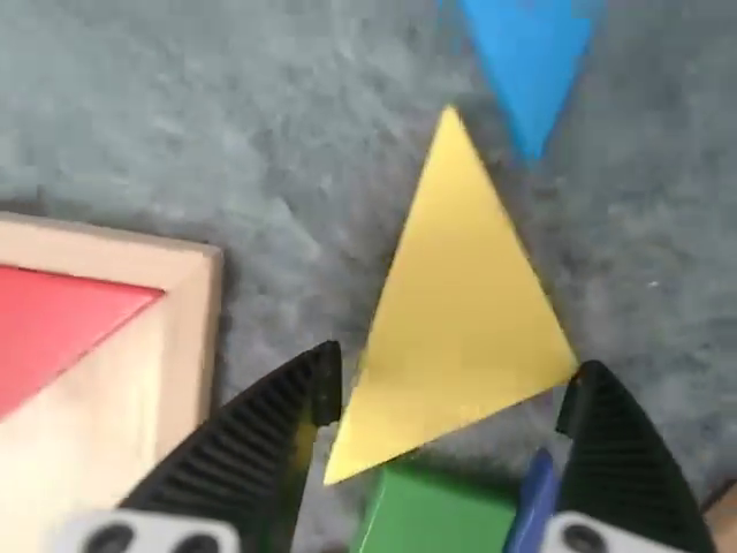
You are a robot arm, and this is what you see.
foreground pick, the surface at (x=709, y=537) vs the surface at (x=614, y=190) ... The surface at (x=709, y=537)
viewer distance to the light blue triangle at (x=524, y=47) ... 11.6 cm
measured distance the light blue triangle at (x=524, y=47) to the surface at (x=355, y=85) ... 4.0 cm
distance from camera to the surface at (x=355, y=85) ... 12.6 cm
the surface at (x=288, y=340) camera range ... 13.7 cm
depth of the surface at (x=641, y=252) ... 12.9 cm
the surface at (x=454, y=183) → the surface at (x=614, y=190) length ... 4.0 cm
